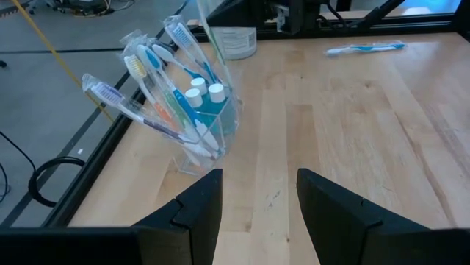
- In which lateral direction, left or right, does the small blue bottle @ (x=221, y=109) sit relative to the gripper?
- left
- How far should the hand move laterally to line up with the toothbrush @ (x=201, y=128)? (in cm)
- left: 6.1 cm
- What forward distance along the gripper's pointing direction separates the fingertips from the small blue bottle @ (x=221, y=109)? (in cm)
- 25.1 cm
- With 10 cm more along my pointing direction, would I still be short of the toothbrush @ (x=201, y=128)? True or false?
- true
- The white cap @ (x=216, y=88) closer than 10 cm to the fingertips? True or false?
- false
